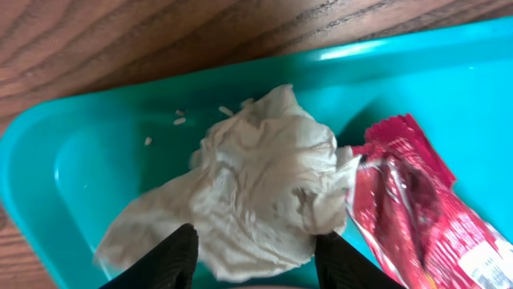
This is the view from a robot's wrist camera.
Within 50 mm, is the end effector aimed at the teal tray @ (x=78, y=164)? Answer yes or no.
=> No.
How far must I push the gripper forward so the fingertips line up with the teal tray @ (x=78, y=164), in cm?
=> About 3.6 cm.
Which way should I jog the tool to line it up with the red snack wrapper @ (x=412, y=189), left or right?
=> Right.
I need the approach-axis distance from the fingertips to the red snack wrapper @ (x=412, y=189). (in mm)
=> About 11 mm.
